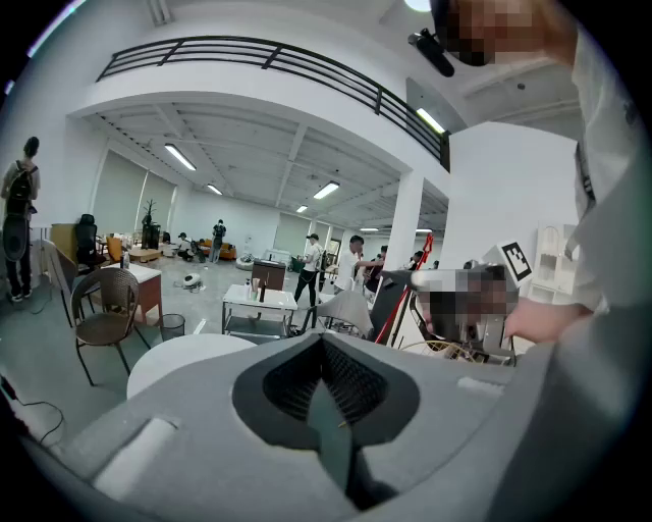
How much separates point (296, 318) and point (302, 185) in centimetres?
319.1

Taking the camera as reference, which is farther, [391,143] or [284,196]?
[284,196]

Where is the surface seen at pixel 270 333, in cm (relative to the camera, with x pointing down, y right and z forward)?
(79.2, -52.7, 144.3)

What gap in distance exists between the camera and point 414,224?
175.5cm

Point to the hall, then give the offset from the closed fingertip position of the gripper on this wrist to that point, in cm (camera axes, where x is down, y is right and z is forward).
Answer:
(205, 291), offset (64.8, -241.2, 258.1)

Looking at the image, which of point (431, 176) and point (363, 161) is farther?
point (363, 161)

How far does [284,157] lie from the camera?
7.786 ft

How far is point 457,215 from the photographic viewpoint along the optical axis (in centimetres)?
183.7

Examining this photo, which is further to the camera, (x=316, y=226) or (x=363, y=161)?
(x=316, y=226)

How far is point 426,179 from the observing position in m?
1.759

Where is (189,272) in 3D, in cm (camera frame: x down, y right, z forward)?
(40.5, -342.3, 326.2)

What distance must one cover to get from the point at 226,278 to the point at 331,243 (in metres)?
3.370

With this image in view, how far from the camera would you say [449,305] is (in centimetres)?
15.3

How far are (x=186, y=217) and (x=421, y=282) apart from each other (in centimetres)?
664.7

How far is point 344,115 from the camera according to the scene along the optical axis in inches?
48.98

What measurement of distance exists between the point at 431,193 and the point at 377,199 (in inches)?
50.64

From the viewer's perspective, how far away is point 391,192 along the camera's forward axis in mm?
2729

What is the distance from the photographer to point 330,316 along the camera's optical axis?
4.188ft
